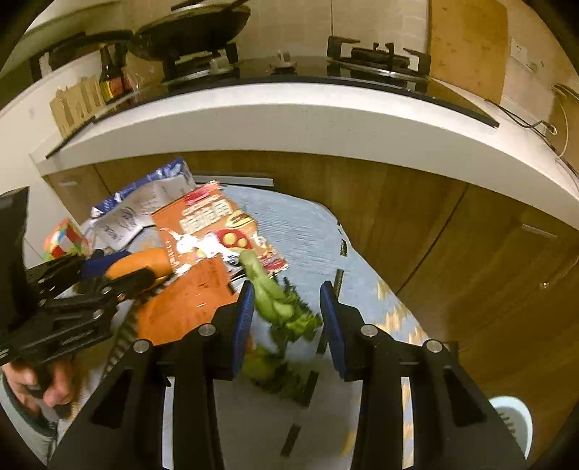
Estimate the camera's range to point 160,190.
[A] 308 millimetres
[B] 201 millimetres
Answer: [B] 201 millimetres
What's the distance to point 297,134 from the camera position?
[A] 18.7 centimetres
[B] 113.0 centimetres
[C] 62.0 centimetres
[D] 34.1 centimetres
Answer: [A] 18.7 centimetres
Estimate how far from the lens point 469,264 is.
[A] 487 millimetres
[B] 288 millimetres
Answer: [B] 288 millimetres
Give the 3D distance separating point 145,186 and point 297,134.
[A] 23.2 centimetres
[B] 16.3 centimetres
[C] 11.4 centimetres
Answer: [B] 16.3 centimetres
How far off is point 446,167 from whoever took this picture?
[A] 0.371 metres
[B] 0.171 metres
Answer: [B] 0.171 metres
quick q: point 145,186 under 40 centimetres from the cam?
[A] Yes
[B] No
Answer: [A] Yes
